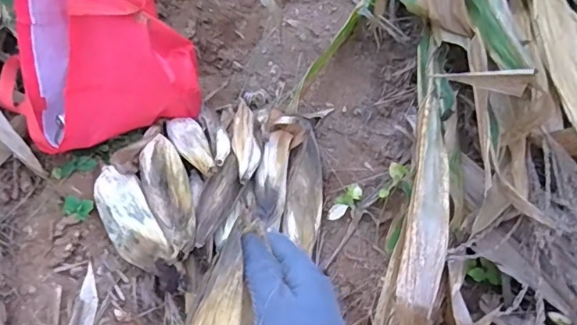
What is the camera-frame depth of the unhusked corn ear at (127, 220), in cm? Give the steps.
Edges: (106, 165), (157, 274)
Real size across the view ≈ 18.8 cm
Apparent size = √((157 − 106)² + (274 − 165)²) = 120 px
Focal length ≈ 500 px
Distance from the camera = focal length × real size ÷ apparent size = 500 × 18.8 ÷ 120 = 78.3 cm
